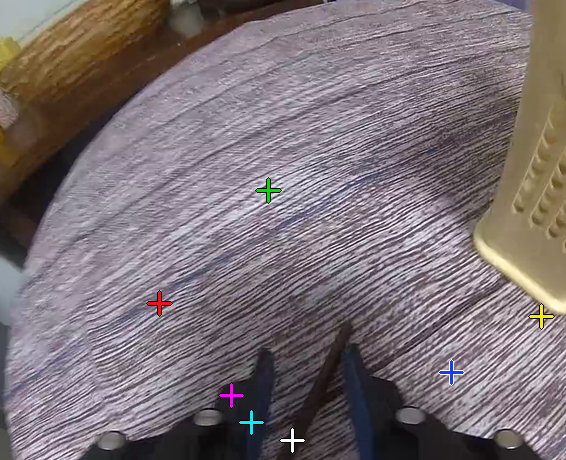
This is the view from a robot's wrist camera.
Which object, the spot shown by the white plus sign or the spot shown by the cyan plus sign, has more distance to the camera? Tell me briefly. The spot shown by the white plus sign, it's more distant.
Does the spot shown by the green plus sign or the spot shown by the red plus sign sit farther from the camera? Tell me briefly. Farther: the spot shown by the green plus sign
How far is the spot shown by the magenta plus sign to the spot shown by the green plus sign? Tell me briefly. It's about 0.135 metres.
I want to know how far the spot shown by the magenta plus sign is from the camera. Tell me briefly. 0.091 metres, roughly.
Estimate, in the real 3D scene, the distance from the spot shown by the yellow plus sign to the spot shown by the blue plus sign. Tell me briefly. 0.059 metres or so.
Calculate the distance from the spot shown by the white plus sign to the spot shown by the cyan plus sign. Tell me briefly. Estimated: 0.052 metres.
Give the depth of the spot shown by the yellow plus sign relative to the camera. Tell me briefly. Estimated at 0.121 metres.
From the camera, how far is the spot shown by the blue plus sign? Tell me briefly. Roughly 0.119 metres from the viewpoint.
